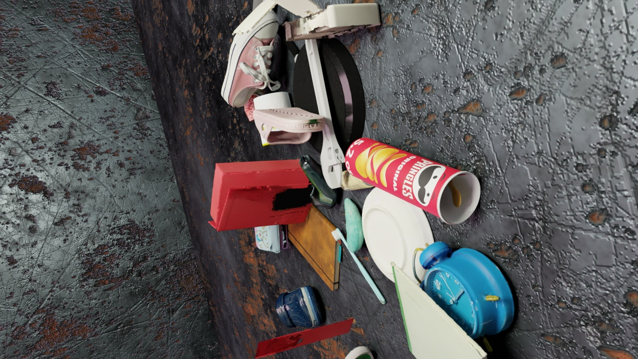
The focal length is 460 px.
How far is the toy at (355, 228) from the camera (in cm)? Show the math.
Opposite edges: (348, 197), (355, 252)
Actual size parallel to the image plane ≈ 10.5 cm
Size in pixels = sqrt((355 - 348)^2 + (252 - 197)^2) = 55 px
Distance from the camera = focal length * actual size / size in pixels = 460 * 10.5 / 55 = 87.8 cm
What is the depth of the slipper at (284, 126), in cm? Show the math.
Opposite edges: (255, 124), (324, 123)
Actual size parallel to the image plane ≈ 13.0 cm
Size in pixels = sqrt((324 - 255)^2 + (124 - 123)^2) = 69 px
Distance from the camera = focal length * actual size / size in pixels = 460 * 13.0 / 69 = 86.7 cm
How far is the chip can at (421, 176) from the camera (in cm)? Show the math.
Opposite edges: (351, 144), (476, 206)
Actual size parallel to the image plane ≈ 20.1 cm
Size in pixels = sqrt((476 - 351)^2 + (206 - 144)^2) = 140 px
Distance from the camera = focal length * actual size / size in pixels = 460 * 20.1 / 140 = 66.0 cm
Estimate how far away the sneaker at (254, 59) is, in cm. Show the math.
Opposite edges: (273, 10), (232, 106)
Actual size parallel to the image plane ≈ 22.0 cm
Size in pixels = sqrt((273 - 232)^2 + (106 - 10)^2) = 104 px
Distance from the camera = focal length * actual size / size in pixels = 460 * 22.0 / 104 = 97.3 cm
